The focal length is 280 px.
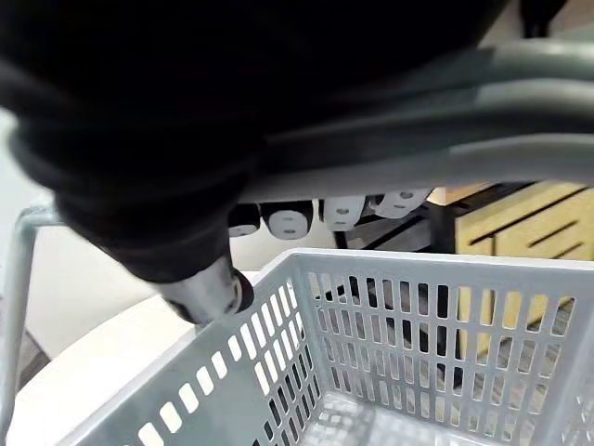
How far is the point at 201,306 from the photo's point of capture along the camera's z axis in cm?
8.8

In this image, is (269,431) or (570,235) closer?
(269,431)

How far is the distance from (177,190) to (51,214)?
0.093 m

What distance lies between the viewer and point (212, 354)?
0.199m

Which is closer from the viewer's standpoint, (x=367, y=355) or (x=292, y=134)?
(x=292, y=134)

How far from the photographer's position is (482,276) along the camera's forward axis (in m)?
0.209

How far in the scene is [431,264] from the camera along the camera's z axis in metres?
0.224

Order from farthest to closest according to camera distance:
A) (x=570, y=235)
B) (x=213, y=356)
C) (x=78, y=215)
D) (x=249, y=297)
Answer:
(x=570, y=235)
(x=213, y=356)
(x=249, y=297)
(x=78, y=215)

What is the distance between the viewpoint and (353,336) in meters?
0.294

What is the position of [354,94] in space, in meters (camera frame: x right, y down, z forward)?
(0.012, -0.027, 0.055)

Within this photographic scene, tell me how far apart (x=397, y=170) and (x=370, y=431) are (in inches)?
12.47

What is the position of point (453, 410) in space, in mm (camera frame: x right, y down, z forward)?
(152, 165, 263)

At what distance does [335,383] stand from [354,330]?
0.084m

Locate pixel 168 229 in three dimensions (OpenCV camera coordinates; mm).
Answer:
(-26, -1, 60)

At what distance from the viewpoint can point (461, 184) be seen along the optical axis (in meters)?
0.063

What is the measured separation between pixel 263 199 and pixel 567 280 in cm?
22.1

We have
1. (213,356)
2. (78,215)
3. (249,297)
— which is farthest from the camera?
(213,356)

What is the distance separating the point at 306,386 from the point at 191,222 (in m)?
0.296

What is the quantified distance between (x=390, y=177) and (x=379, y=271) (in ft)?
0.664

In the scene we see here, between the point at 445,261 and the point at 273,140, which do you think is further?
the point at 445,261

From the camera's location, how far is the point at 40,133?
4.6 centimetres

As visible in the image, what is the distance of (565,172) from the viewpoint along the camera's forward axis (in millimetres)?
51

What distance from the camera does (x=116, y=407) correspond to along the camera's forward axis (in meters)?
0.149
